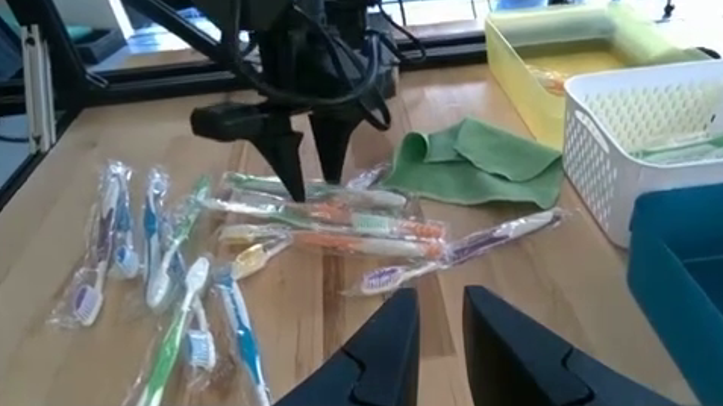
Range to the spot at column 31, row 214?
~49.2 centimeters
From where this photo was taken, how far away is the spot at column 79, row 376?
~33.6 centimeters
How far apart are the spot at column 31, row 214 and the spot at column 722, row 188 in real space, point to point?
~58.9 centimeters
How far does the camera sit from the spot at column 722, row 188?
~31.5 centimeters
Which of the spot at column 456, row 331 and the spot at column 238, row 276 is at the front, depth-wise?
the spot at column 456, row 331
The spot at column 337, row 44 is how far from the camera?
~37.7 centimeters
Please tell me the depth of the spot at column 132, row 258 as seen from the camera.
~40.8 centimeters
